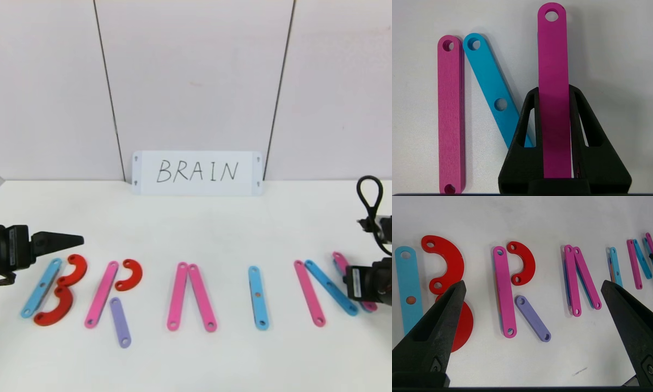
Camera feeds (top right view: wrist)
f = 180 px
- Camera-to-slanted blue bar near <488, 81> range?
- 13.8 centimeters
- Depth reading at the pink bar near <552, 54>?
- 11.7 centimeters
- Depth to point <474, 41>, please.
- 14.6 centimeters
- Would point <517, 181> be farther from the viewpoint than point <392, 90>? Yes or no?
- No
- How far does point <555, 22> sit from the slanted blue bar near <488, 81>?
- 6.5 centimeters
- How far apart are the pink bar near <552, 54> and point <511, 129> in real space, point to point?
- 6.2 centimeters
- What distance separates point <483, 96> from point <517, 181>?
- 8.7 centimeters
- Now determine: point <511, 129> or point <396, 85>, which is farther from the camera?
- Point <396, 85>
